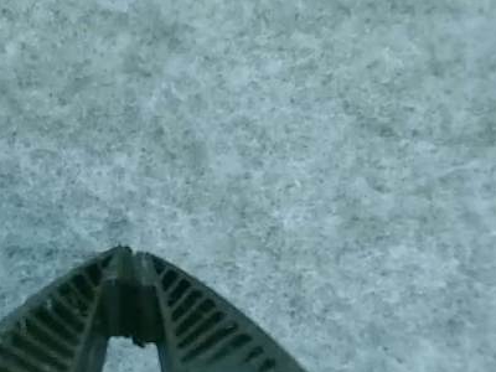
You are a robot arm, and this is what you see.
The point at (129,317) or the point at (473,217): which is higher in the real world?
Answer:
The point at (129,317).
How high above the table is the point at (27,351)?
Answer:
About 4.8 centimeters.
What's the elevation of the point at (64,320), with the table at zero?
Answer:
About 4.1 centimeters.
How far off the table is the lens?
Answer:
About 14.8 centimeters.
